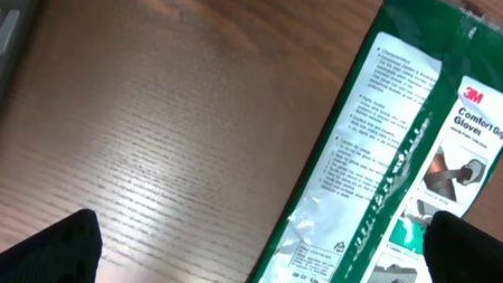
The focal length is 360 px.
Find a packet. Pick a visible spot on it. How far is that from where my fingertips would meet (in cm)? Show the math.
Where the fingertips would meet: at (256, 231), depth ≈ 9.5 cm
Packet: at (444, 79), depth ≈ 25.5 cm
Forward = object depth - fingertip depth = 25.5 - 9.5 = 16.0 cm
Right of the fingertips ≈ 13.0 cm
Down from the fingertips ≈ -5.0 cm
Total distance = √(forward² + right² + down²) = √(16.0² + 13.0² + (-5.0)²) = 21.2 cm
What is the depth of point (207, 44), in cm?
24.7
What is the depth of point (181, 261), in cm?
26.7
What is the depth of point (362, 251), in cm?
26.5
